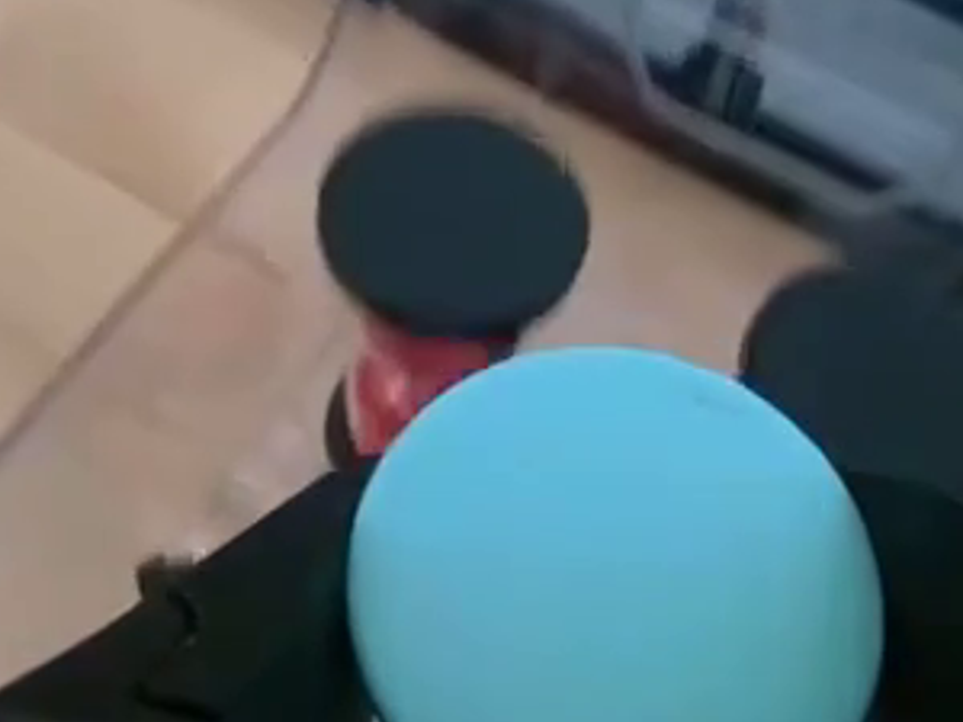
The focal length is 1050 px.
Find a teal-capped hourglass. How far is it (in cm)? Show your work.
Pixel: (617, 624)
Opposite edges: (371, 684), (870, 562)
Size in pixels = sqrt((870 - 371)^2 + (684 - 562)^2) = 514 px
Physical size: about 4.2 cm
Distance from the camera = focal length * physical size / size in pixels = 1050 * 4.2 / 514 = 8.6 cm
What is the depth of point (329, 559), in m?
0.081
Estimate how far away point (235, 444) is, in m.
0.258
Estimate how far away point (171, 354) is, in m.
0.266
